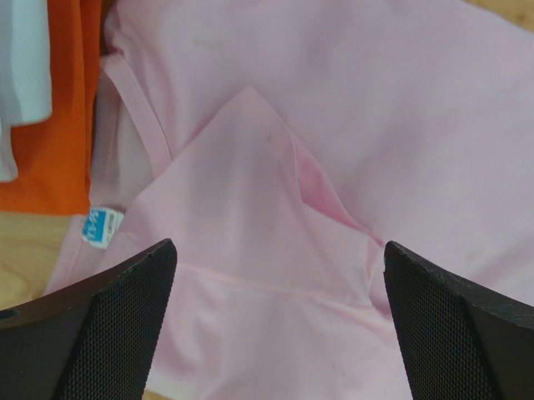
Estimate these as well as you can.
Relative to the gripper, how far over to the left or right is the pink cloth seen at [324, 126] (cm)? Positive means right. 3
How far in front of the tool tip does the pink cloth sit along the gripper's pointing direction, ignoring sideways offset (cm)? 12
